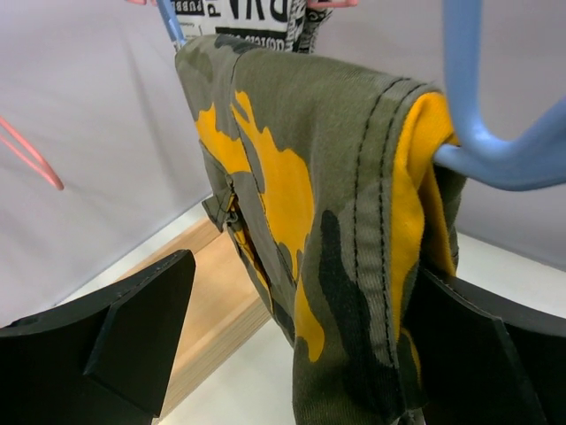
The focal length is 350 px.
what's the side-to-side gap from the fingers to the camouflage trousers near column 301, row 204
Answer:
0.4 cm to the right
